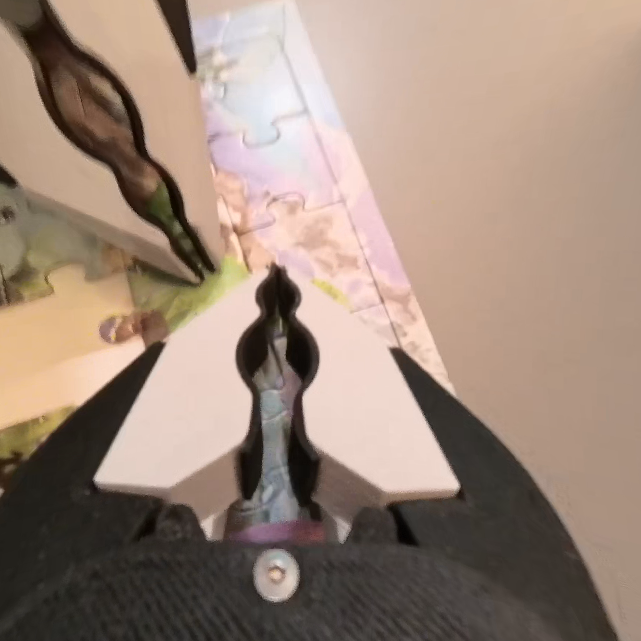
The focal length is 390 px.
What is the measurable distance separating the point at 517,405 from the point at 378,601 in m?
0.126

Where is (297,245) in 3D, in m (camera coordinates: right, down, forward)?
(-0.011, -0.031, 0.159)

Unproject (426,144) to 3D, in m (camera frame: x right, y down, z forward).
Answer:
(0.045, -0.077, 0.173)

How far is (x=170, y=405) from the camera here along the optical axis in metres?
0.076

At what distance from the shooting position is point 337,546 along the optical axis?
0.055 metres

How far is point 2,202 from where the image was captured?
0.483ft

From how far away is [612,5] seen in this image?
7.69 inches

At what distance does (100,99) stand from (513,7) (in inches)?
7.76

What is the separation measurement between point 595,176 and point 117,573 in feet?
0.705

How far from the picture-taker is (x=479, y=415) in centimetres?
15.6

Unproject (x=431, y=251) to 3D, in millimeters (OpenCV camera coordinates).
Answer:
(44, -29, 165)

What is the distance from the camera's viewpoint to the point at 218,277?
6.01 inches

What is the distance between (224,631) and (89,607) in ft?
0.055

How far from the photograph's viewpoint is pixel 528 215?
0.565 feet

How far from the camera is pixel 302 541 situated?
0.142m

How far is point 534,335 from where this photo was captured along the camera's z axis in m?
0.164
